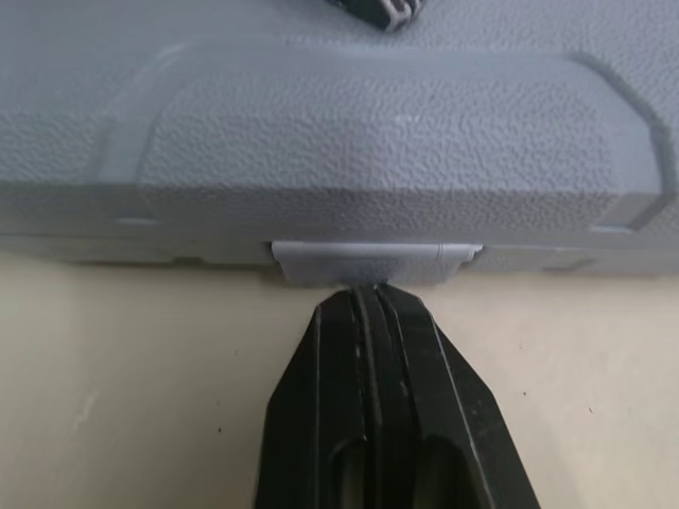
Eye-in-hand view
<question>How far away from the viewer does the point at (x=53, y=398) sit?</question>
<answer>96 mm</answer>
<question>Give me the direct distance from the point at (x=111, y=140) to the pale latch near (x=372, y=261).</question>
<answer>46 mm</answer>
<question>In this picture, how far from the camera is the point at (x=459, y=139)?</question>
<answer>59 mm</answer>
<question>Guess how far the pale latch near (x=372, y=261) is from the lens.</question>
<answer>77 mm</answer>
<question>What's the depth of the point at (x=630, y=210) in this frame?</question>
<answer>62 mm</answer>
